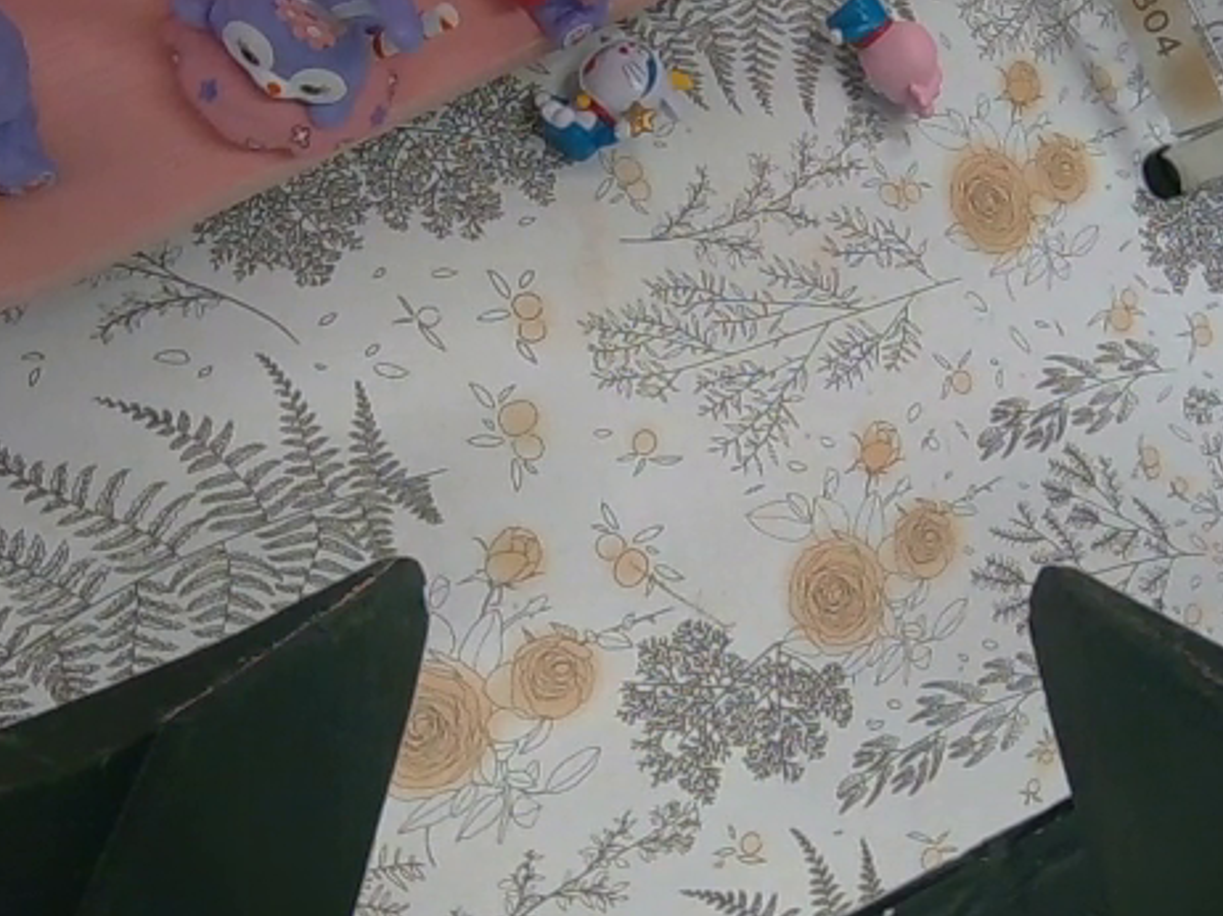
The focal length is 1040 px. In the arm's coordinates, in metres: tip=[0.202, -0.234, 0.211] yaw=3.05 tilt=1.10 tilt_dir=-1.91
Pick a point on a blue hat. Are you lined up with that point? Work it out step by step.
Blue hat: pixel (859, 19)
Going straight down, the gripper lands at: (460, 611)
Error right in the picture ≈ 0.124 m
Error up in the picture ≈ 0.214 m
Picture right, in the arm's axes = (cos(yaw), sin(yaw)) = (cos(3.05), sin(3.05)) = (-0.996, 0.091)
Picture up, in the arm's axes = (-sin(yaw), cos(yaw)) = (-0.091, -0.996)
Move = error right × picture right + error up × picture up = 0.124 × (-0.996, 0.091) + 0.214 × (-0.091, -0.996) = (-0.143, -0.202) m
Target = tip + move = (0.202, -0.234) + (-0.143, -0.202) = (0.059, -0.436) m
Length of the move = √((-0.143)² + (-0.202)²) = 0.247 m
Lined up (within 0.02 m)? 0.247 ≥ 0.02, so no
